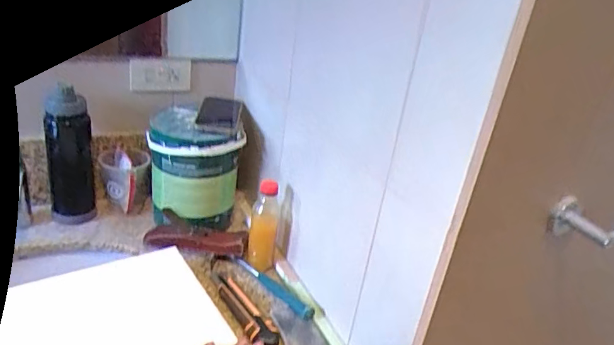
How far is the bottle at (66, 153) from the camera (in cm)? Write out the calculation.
Edge pixels: (63, 82), (72, 224)
Actual size ≈ 26.9 cm
Apparent size = √((72 − 63)² + (224 − 82)²) = 142 px
Focal length ≈ 490 px
Depth = focal length × actual size ÷ apparent size = 490 × 26.9 ÷ 142 = 92.8 cm
